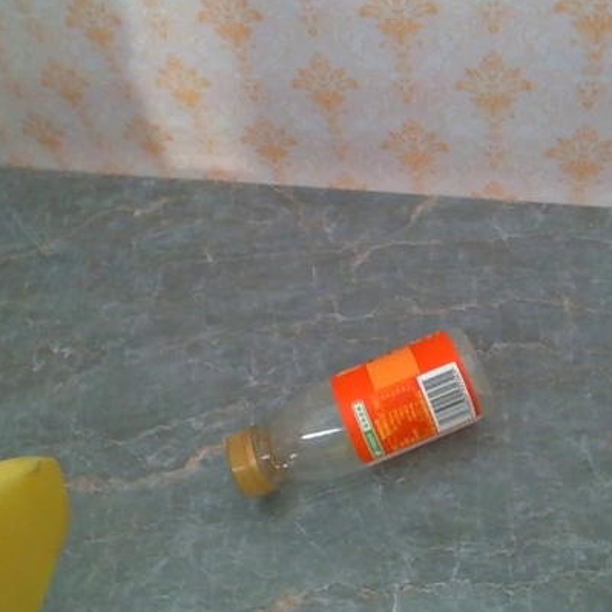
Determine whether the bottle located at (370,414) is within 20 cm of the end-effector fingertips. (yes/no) No.
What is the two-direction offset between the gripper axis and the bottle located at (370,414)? Right by 0.5 cm, then down by 15.4 cm.
